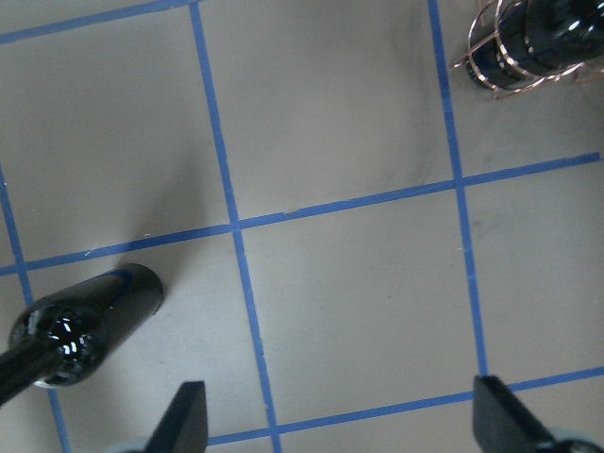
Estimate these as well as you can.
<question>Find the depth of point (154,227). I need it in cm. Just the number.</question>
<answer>47.2</answer>
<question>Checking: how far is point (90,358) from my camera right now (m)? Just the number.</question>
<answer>0.321</answer>
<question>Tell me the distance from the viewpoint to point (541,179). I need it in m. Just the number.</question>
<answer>0.466</answer>
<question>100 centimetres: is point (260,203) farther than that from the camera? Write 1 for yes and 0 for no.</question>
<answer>0</answer>
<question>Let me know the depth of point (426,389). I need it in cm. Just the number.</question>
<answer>49.2</answer>
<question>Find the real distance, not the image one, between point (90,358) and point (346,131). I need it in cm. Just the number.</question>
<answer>31.5</answer>
